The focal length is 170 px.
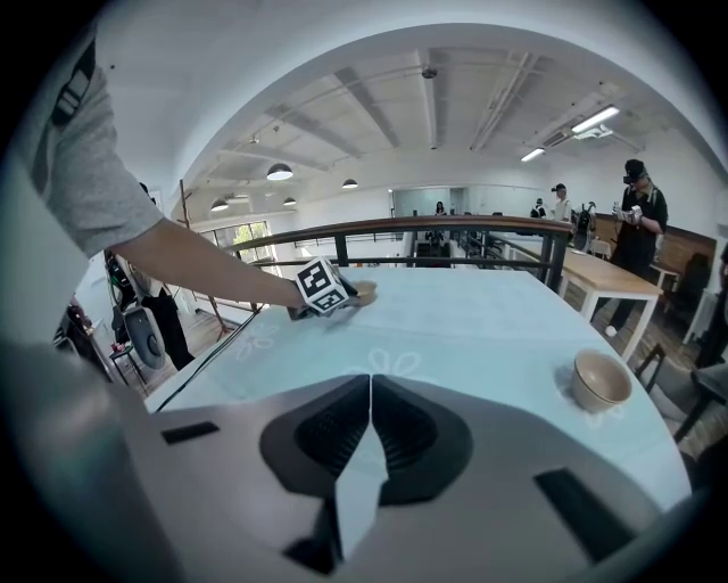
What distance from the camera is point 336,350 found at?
35.4cm

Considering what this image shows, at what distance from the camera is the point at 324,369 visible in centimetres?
30.5

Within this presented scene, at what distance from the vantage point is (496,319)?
385 millimetres

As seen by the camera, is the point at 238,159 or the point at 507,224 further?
the point at 238,159

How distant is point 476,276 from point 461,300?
0.825ft

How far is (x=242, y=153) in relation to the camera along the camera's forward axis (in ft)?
9.42

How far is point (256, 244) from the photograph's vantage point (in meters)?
1.28

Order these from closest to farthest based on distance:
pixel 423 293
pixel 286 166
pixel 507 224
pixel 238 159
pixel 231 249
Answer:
pixel 423 293 → pixel 507 224 → pixel 231 249 → pixel 286 166 → pixel 238 159

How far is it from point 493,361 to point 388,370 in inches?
7.79

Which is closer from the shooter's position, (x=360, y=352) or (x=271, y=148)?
(x=360, y=352)

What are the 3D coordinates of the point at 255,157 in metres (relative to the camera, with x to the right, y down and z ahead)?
(-3.217, -3.694, 3.530)

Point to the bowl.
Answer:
(600, 379)

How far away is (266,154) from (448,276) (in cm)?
539.3

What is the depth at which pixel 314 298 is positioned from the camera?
1.004 ft

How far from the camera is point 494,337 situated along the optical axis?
328 mm

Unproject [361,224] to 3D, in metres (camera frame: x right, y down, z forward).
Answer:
(-0.061, -0.378, 0.943)

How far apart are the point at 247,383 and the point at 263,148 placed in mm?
5488

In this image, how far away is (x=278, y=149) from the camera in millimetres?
3610
